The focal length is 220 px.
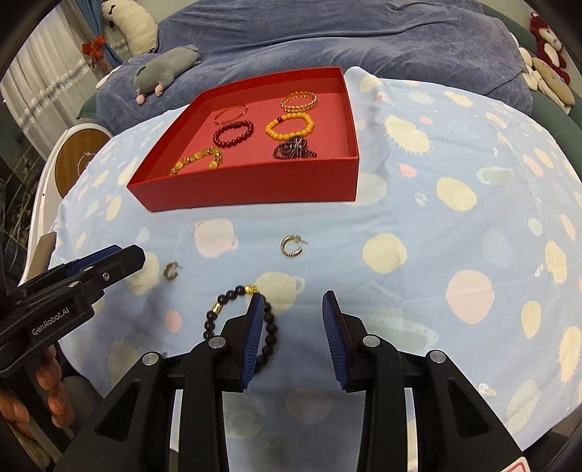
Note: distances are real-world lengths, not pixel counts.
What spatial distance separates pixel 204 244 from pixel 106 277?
101 millimetres

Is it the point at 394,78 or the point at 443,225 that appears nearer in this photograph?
the point at 443,225

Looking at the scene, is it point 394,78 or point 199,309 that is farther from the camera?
point 394,78

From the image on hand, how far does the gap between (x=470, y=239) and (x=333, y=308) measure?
0.483ft

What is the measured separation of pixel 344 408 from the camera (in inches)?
4.49

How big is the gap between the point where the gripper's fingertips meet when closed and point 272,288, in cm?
4.0

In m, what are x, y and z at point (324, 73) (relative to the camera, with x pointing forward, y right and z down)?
(0.272, 0.050, -0.264)

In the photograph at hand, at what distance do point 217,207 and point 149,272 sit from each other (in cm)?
9.8

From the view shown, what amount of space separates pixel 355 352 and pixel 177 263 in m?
0.179

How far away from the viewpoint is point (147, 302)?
0.179 metres

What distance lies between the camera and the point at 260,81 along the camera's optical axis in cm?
29.4

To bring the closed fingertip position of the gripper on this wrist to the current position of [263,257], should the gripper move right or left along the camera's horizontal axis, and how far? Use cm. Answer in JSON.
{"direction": "left", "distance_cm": 2.4}

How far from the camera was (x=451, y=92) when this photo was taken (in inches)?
11.14

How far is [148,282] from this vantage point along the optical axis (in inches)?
7.46

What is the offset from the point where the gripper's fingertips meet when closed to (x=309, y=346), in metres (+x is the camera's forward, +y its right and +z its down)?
(0.011, 0.011, 0.032)

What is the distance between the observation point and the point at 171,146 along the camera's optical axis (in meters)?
0.266

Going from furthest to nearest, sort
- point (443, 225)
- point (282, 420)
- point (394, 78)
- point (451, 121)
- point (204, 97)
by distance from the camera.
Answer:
point (394, 78) > point (204, 97) > point (451, 121) > point (443, 225) > point (282, 420)

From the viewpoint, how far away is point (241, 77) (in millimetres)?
699

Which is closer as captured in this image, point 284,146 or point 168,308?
point 168,308

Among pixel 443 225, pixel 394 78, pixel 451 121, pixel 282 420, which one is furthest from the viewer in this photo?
pixel 394 78

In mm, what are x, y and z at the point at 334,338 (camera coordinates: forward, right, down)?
(92, 19, 41)

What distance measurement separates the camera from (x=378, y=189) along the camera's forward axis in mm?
188

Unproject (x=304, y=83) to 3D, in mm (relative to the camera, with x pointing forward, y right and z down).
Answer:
(293, 19, -256)

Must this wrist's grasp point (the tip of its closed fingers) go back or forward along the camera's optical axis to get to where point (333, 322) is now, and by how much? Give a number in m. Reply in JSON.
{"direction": "back", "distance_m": 0.034}

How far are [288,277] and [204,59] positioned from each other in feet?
4.756

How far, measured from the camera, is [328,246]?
17.4 cm

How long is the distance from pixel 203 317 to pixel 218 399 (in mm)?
120
